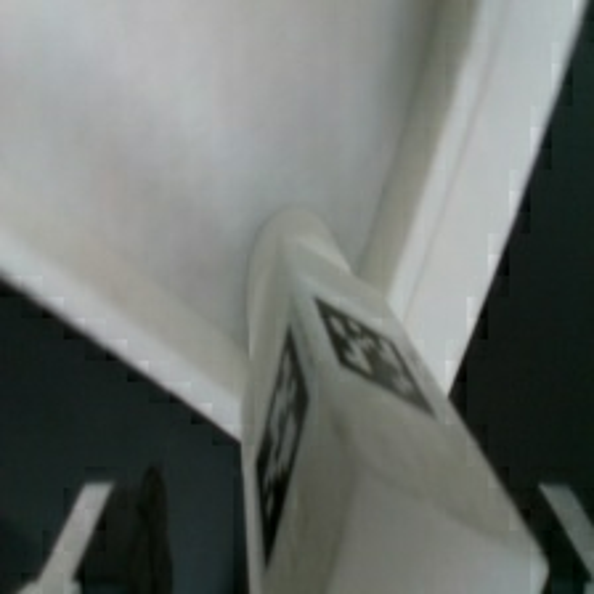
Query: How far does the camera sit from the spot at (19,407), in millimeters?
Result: About 143 mm.
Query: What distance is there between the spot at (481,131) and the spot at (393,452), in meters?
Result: About 0.081 m.
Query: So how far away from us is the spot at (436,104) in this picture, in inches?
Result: About 5.0 in.
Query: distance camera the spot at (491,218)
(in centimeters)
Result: About 12.6 cm.
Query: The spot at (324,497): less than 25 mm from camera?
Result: No.
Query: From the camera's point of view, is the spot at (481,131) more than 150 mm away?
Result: No.
